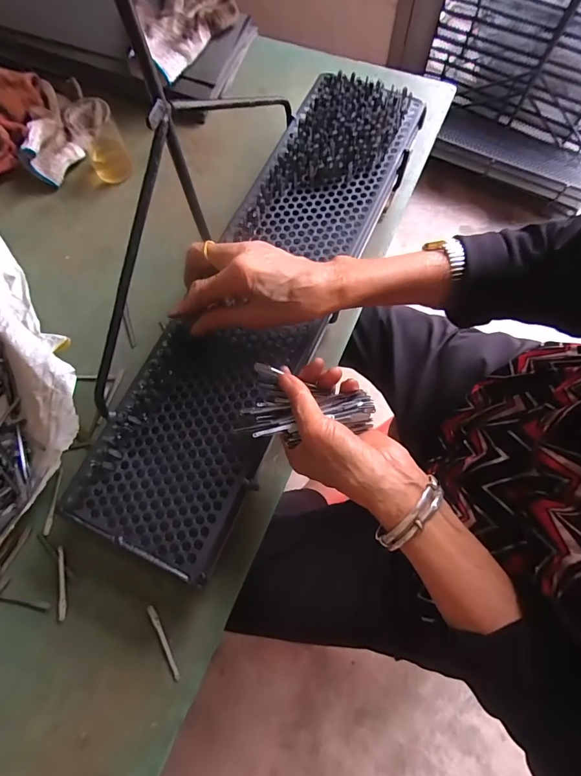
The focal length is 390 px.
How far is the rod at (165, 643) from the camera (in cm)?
36.8
